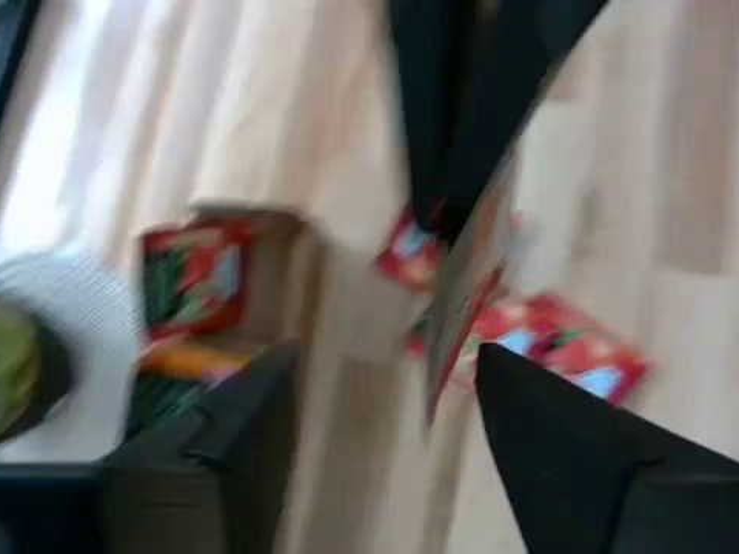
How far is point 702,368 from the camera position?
0.295m

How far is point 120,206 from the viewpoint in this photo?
37.0 cm

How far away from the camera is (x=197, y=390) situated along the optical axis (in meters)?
0.264

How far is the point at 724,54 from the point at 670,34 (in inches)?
1.39

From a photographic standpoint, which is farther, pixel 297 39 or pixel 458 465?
pixel 297 39

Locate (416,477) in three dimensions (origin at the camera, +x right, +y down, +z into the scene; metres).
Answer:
(0.028, 0.123, 0.305)

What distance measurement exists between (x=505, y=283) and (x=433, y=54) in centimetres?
25.2

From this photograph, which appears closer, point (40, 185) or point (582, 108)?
point (582, 108)

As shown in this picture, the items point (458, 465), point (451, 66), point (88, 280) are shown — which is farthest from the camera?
point (88, 280)

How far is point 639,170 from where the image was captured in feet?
1.058

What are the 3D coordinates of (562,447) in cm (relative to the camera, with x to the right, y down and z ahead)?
(2.8, 2.5, 7.3)

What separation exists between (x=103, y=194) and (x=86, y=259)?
53 millimetres

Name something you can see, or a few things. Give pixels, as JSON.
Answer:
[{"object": "sachet", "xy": [474, 277]}]

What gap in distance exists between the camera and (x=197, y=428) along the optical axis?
64 mm

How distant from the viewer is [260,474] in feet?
0.236

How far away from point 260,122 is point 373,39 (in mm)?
103

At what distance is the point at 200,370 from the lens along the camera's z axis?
0.267 meters

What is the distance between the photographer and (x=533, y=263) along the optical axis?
0.320m
